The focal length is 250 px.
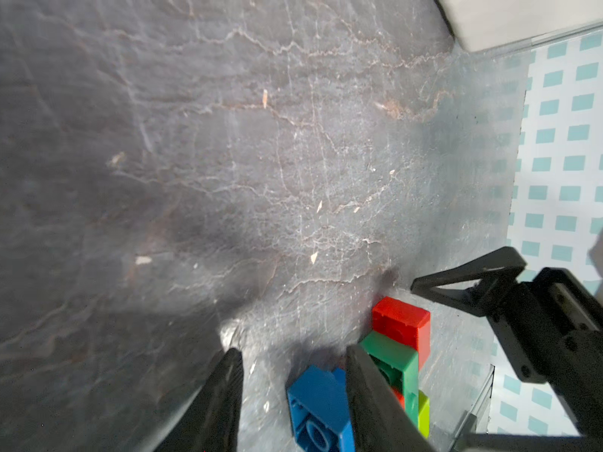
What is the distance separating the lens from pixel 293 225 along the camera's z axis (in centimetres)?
11.7

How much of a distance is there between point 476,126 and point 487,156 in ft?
0.29

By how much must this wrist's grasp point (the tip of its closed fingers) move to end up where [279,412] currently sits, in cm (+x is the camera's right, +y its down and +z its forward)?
(-0.7, 3.6, 2.8)

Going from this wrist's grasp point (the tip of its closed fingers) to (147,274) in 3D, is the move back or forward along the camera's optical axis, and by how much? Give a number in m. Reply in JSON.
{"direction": "back", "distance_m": 0.020}

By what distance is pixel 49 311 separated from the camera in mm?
61

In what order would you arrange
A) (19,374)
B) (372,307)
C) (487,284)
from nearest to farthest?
1. (19,374)
2. (372,307)
3. (487,284)

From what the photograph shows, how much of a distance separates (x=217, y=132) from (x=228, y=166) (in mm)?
12

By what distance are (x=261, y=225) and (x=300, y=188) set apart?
26 mm

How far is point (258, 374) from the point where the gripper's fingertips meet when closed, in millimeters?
26

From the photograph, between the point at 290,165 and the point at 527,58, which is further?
the point at 527,58

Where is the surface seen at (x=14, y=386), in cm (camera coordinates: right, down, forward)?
(-6.9, 3.6, 5.9)

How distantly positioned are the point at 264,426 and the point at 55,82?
0.458 ft

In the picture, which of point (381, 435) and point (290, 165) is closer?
point (381, 435)

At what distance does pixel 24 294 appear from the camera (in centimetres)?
5.8

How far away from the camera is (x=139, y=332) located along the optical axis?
76mm

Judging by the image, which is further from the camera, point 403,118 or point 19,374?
point 403,118

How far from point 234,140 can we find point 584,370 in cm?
24.0

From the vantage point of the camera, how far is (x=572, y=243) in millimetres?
558

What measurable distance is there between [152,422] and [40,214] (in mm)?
69

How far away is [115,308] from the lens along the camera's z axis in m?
0.07

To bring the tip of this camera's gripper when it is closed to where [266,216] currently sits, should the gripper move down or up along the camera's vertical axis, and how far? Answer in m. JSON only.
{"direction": "up", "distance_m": 0.052}

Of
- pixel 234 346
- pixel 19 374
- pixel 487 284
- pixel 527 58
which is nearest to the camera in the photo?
pixel 19 374

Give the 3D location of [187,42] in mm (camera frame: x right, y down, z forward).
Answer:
(-36, -54, 76)

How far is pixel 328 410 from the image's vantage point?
119 mm

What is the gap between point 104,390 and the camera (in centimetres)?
7.1

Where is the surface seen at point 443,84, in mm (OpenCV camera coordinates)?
(126, -120, 228)

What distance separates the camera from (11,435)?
5.9 cm
